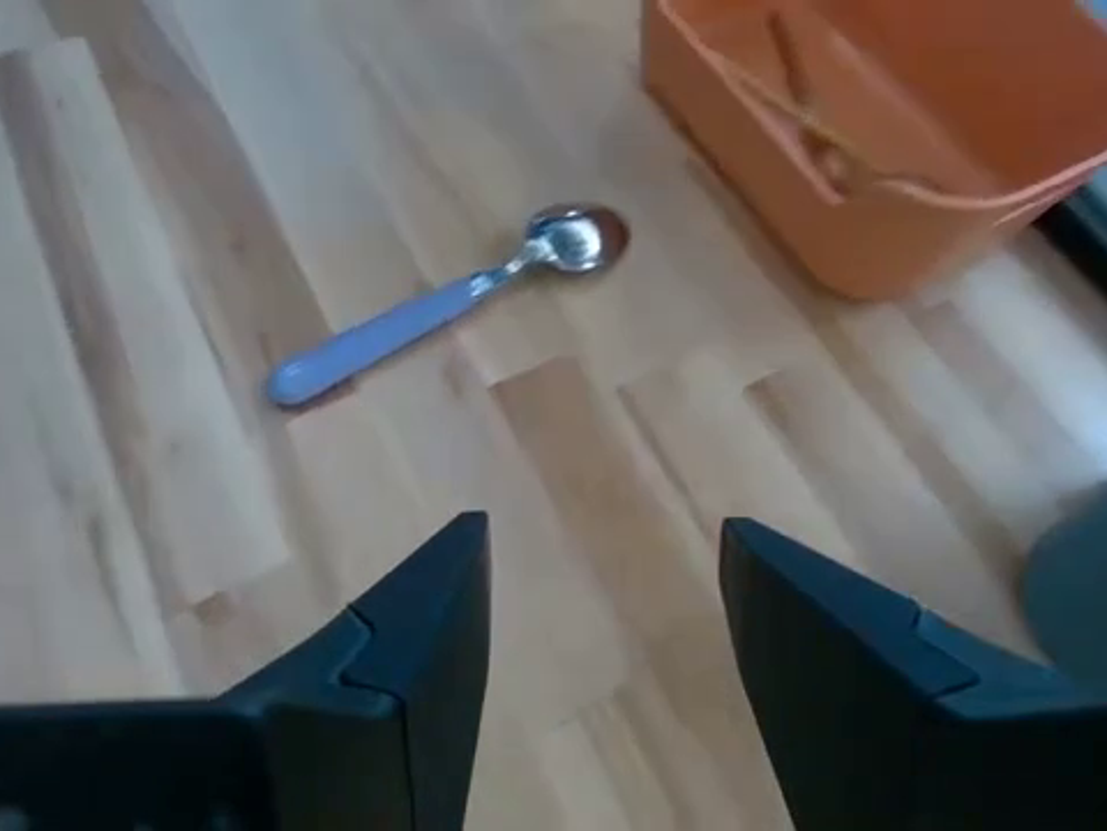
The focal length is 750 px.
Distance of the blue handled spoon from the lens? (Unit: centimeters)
31.5
